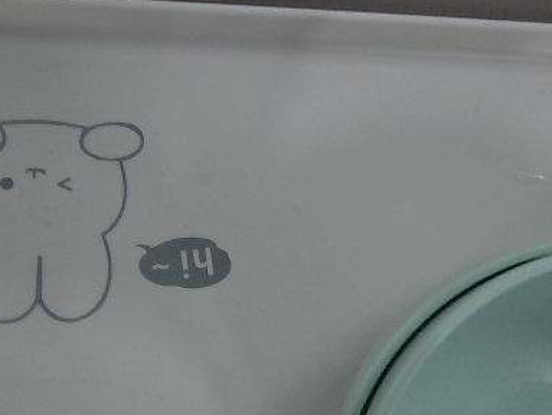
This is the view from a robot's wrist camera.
pixel x=474, y=369 to pixel x=395, y=314 dist (inches)	1.3
pixel x=482, y=58 to pixel x=293, y=183 dist (inches)	3.0
pixel x=544, y=202 to pixel x=232, y=211 dist (inches)	4.1
lens-to-pixel x=474, y=369 distance (inches)	7.7
pixel x=395, y=314 camera distance (inches)	8.6
pixel x=544, y=202 distance from lens (inches)	8.7
